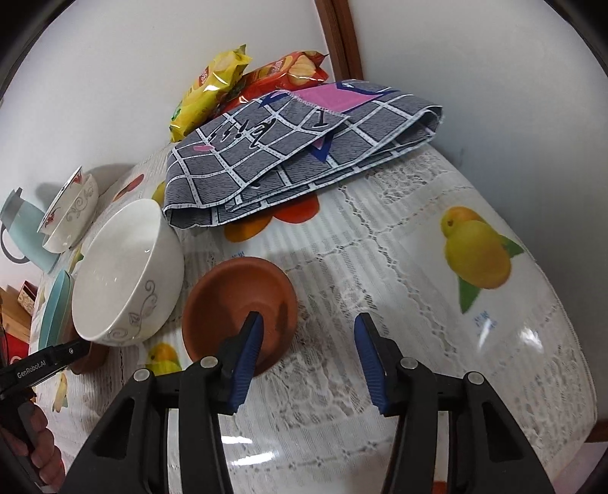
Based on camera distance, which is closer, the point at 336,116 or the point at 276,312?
the point at 276,312

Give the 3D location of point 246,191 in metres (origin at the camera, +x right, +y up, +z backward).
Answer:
(-0.048, 0.052, -0.171)

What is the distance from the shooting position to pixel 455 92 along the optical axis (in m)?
0.21

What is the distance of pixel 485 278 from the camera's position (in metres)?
0.11

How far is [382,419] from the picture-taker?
9.2cm

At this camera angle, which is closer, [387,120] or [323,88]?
[387,120]

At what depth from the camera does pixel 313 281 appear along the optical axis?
15.0 cm

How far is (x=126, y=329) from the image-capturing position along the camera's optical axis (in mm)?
107

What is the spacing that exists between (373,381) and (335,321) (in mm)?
55

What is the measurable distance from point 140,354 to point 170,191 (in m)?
0.14

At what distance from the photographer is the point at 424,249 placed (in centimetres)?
13.6

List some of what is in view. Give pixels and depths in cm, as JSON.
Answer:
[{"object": "white bowl", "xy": [125, 270], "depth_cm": 17.2}, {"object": "folded checked cloth", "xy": [300, 152], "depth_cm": 18.5}]

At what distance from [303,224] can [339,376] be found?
4.37 inches

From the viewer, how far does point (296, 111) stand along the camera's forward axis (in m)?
0.21

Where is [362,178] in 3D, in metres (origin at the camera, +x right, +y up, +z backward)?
(0.045, 0.069, -0.188)

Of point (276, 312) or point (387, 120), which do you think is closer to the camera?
point (276, 312)

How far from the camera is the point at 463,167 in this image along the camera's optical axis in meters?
0.28

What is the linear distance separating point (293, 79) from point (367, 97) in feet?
0.41
